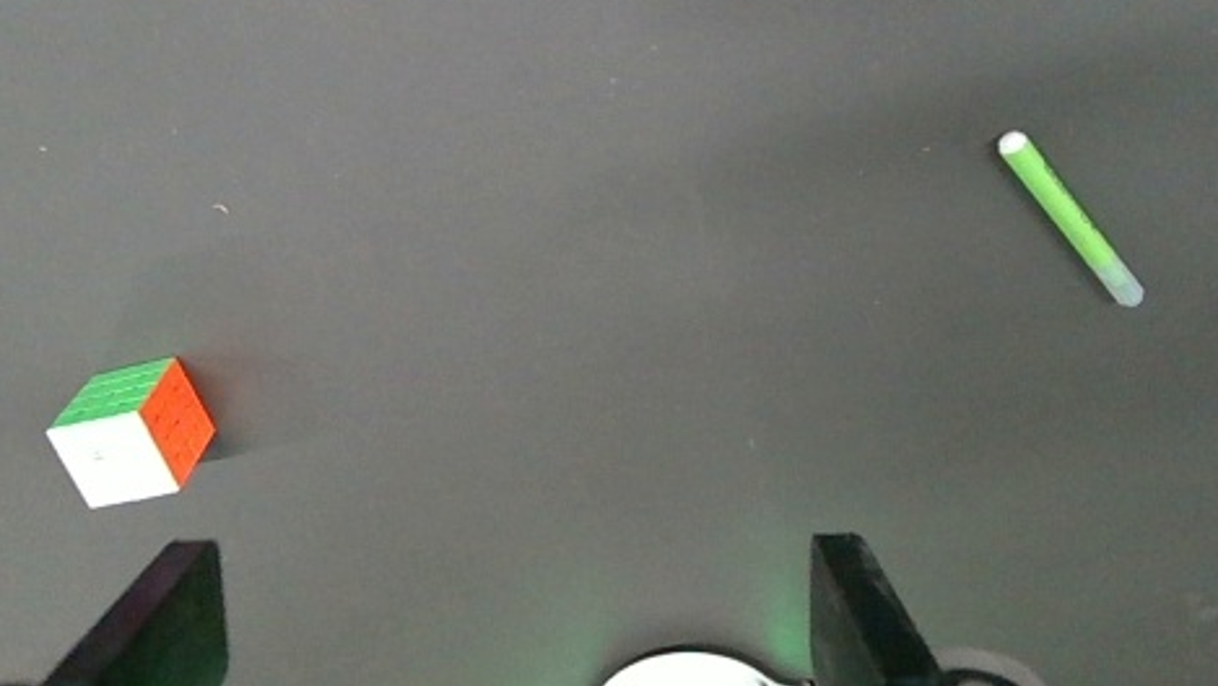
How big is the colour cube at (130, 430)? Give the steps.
Actual span ≈ 8.6 cm
Edges: (103, 375), (164, 496)
Span in pixels = √((164 - 103)² + (496 - 375)²) = 136 px
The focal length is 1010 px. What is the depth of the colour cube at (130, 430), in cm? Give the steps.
Depth = focal length · actual span / span in pixels = 1010 · 8.6 / 136 = 63.9 cm
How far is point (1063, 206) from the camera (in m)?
0.549
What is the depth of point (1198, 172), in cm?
54.9
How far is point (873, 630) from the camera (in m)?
0.122
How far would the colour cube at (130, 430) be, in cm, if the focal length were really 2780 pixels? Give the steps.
Depth = focal length · actual span / span in pixels = 2780 · 8.6 / 136 = 175.8 cm
